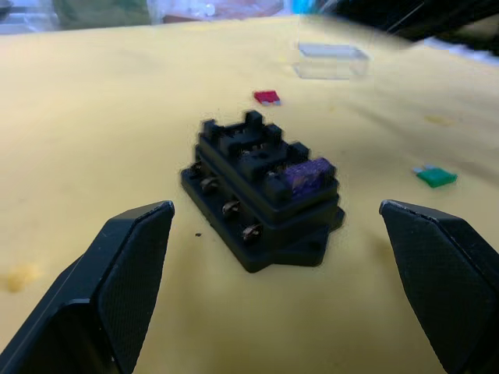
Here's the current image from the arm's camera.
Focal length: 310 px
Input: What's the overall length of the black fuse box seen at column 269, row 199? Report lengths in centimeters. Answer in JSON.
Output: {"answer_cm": 7.6}
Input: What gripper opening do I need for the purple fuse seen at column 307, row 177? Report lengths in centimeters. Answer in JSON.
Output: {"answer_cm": 1.2}
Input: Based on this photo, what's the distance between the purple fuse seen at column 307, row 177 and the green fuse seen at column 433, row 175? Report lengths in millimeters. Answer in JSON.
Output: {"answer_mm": 99}
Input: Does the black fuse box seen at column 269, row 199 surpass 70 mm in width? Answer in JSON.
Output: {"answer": false}
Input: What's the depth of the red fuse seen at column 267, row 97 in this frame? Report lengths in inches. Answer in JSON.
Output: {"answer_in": 9.8}
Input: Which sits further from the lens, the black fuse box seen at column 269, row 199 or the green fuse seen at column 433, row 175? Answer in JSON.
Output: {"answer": "green fuse"}
